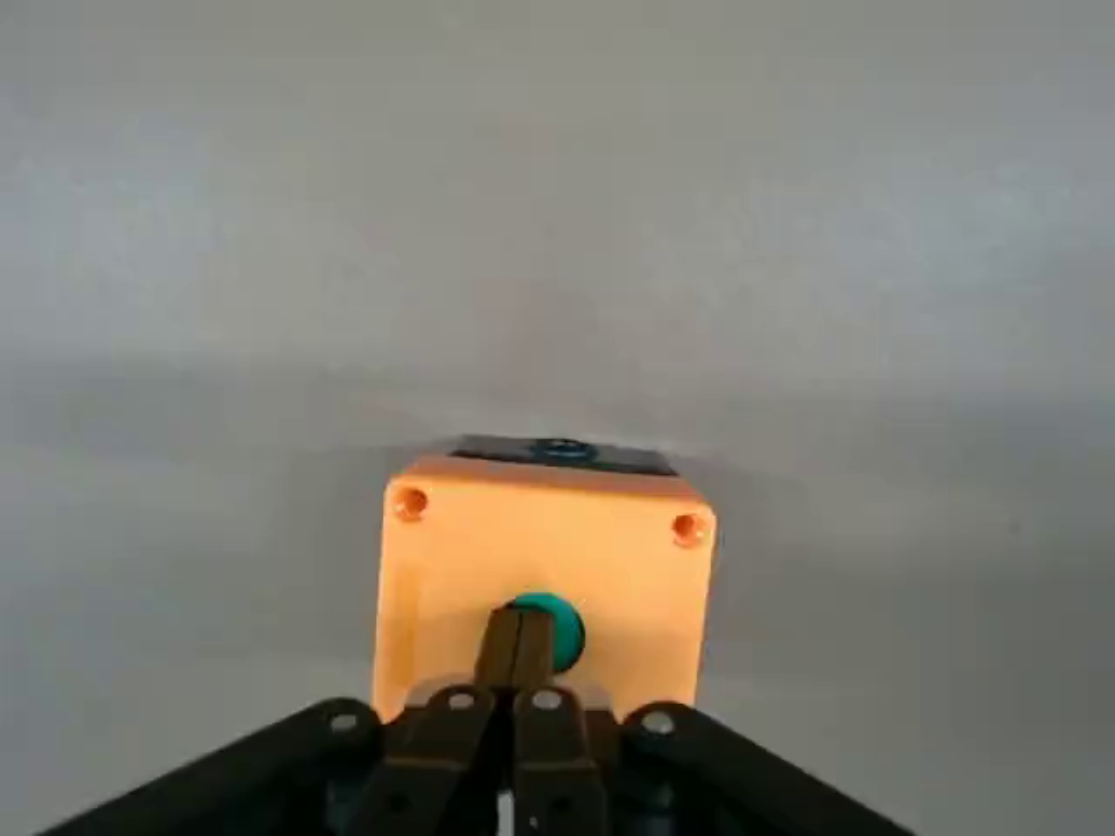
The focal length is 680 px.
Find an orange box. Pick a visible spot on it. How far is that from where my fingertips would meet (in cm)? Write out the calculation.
Where the fingertips would meet: pixel (524, 646), depth ~ 15.6 cm
Orange box: pixel (481, 532), depth ~ 15.0 cm
Ahead = object depth - fingertip depth = 15.0 - 15.6 = -0.6 cm
Right of the fingertips ~ -0.9 cm
Down from the fingertips ~ -2.7 cm
Total distance = sqrt(ahead**2 + right**2 + down**2) = sqrt((-0.6)**2 + (-0.9)**2 + (-2.7)**2) = 2.9 cm
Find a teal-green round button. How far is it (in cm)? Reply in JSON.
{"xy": [567, 619], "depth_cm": 15.2}
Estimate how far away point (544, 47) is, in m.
0.212
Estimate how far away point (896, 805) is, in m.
0.249
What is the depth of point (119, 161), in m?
0.216
